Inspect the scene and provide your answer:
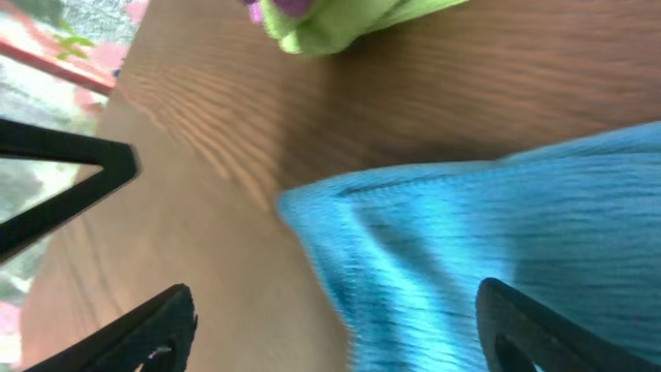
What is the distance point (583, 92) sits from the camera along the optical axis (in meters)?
0.135

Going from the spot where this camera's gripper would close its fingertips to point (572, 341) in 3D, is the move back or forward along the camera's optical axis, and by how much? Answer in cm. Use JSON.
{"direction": "back", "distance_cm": 3.4}

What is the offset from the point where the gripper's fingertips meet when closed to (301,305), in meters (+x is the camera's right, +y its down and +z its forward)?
(-0.016, 0.037, 0.105)

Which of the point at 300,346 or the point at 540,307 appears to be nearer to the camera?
the point at 540,307

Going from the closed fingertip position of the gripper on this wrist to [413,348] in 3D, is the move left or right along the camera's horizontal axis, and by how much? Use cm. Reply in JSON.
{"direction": "right", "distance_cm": 3.5}

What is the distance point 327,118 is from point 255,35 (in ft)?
0.474

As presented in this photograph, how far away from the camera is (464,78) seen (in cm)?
16.9

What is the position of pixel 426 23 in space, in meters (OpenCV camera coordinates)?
(0.057, -0.093, 0.193)

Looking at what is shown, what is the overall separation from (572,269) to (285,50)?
244 millimetres

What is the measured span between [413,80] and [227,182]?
0.560 ft

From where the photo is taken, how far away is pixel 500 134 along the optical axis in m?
0.152

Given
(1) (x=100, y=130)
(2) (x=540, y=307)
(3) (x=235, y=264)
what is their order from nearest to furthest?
(2) (x=540, y=307), (3) (x=235, y=264), (1) (x=100, y=130)

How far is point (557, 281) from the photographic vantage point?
11.5cm

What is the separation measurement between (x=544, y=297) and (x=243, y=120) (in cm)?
24.6

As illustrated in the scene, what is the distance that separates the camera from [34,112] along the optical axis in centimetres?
70.5

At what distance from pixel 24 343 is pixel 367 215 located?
67.4cm

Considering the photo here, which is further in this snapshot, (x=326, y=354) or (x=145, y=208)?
(x=145, y=208)

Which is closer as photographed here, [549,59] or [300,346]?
[549,59]

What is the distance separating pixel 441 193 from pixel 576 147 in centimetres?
5.1

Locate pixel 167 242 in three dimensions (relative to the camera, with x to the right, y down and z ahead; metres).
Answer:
(-0.153, 0.055, 0.320)

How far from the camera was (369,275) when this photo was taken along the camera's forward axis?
0.494 ft

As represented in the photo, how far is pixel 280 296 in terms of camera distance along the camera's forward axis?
0.697 feet

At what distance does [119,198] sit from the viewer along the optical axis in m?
0.427

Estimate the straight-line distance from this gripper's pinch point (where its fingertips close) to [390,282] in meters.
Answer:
0.057

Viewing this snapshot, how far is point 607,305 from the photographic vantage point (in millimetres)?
108

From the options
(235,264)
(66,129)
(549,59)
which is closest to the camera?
(549,59)

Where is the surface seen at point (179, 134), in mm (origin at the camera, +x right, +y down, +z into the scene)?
(-161, -54, 362)
